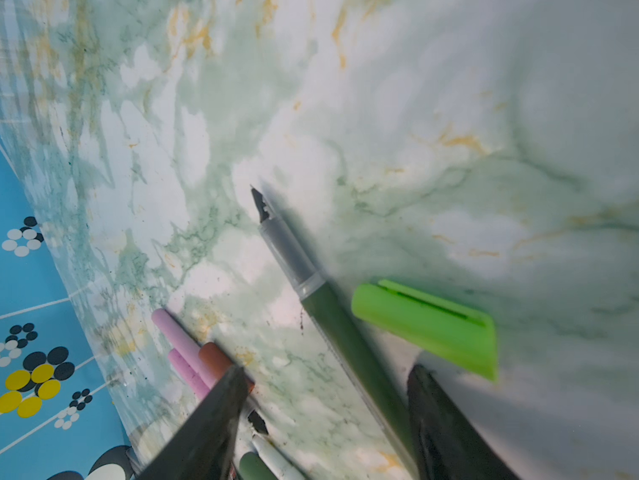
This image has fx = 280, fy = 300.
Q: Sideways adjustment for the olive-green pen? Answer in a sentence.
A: Compared with the fingertips, the olive-green pen sits off to the side by 0.4 cm to the right.
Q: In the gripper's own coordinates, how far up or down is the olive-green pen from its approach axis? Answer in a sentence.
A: To line the gripper up with the olive-green pen in its own frame, it must move 1.4 cm up.
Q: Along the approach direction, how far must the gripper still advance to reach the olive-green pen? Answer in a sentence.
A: The forward offset of the olive-green pen from the gripper's fingertips along the tool axis is 1.0 cm.
